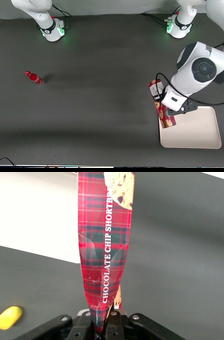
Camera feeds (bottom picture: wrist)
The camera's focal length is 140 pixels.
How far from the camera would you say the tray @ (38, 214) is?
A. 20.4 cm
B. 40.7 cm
B. 40.7 cm
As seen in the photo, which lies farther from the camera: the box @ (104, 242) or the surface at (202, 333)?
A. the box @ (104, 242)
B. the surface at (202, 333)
B. the surface at (202, 333)
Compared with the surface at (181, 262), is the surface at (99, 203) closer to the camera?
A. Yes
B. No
A. Yes
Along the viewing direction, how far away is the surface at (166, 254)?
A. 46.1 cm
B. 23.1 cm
A. 46.1 cm
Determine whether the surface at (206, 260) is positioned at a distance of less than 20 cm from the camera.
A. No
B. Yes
A. No
